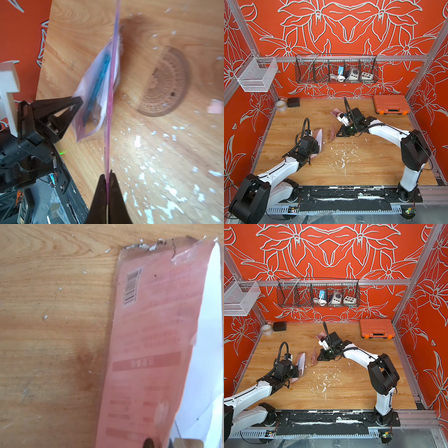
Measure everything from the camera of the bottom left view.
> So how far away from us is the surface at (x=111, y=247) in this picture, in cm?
18.7 cm
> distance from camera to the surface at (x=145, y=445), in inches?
3.4 in
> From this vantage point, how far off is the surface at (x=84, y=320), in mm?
168 mm
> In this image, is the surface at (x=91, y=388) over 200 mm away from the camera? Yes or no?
No
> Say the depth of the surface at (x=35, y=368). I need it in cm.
15.8 cm
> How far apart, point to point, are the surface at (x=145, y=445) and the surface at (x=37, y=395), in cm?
9.0 cm
